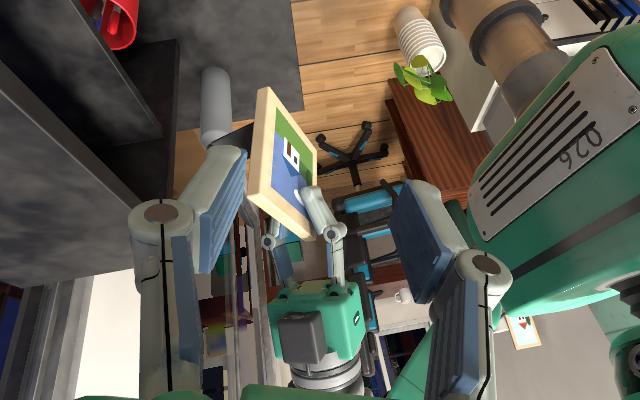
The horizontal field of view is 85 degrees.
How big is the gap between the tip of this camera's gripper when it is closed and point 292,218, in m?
0.155

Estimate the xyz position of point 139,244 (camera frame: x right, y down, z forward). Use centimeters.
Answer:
(-4.3, 1.1, 8.3)

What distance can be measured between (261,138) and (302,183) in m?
0.066

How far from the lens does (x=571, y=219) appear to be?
0.415m

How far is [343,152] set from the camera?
2207 mm

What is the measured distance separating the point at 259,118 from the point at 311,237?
11.3cm

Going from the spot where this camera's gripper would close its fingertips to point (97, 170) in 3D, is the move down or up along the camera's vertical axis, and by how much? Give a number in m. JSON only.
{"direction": "up", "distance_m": 0.026}

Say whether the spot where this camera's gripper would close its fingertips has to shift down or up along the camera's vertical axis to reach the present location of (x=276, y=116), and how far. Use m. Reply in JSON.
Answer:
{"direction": "up", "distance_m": 0.069}

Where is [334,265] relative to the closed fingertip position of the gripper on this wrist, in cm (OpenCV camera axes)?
(1.1, 5.4, 16.7)

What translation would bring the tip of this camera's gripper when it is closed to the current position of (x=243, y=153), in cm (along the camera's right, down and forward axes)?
(-2.8, -1.8, -0.4)

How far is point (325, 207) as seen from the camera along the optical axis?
0.983 ft

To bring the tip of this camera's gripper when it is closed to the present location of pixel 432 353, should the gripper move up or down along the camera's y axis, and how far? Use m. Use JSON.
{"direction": "down", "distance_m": 0.039}

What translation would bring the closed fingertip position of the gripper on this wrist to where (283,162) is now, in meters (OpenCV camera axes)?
(-0.030, -0.031, 0.154)

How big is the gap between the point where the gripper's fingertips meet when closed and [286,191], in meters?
0.153

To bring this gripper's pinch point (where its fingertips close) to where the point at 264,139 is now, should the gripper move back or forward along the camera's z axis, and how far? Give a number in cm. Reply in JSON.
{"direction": "forward", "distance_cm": 13.3}

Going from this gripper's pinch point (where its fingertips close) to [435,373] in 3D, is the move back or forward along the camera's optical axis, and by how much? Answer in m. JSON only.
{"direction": "back", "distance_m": 0.046}

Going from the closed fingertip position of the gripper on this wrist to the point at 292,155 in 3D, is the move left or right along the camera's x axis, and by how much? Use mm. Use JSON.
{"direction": "left", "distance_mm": 24}

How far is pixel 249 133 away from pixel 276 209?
0.100 metres

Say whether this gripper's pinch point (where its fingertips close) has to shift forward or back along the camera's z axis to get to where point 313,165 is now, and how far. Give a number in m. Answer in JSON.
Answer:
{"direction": "forward", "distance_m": 0.220}

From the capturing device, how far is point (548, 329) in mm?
1438
